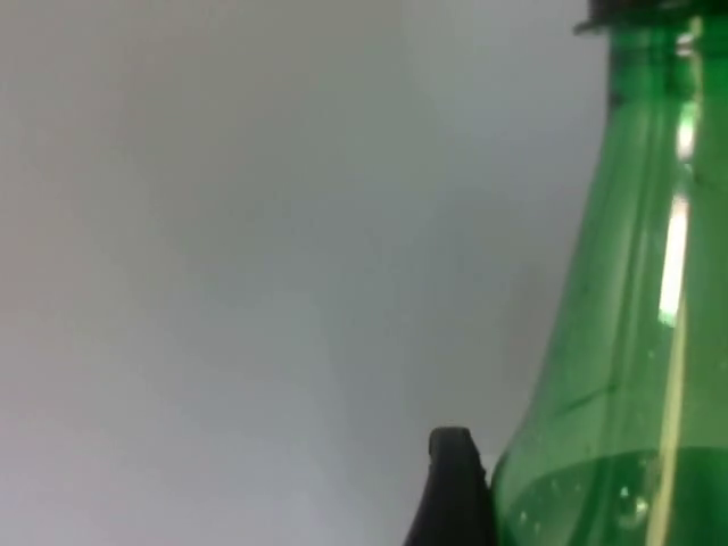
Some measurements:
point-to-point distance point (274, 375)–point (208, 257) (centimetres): 3.7
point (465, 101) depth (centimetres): 19.1
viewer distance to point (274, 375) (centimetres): 19.3
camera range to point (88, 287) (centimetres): 18.7
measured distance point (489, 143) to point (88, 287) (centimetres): 11.5
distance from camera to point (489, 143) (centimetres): 19.3
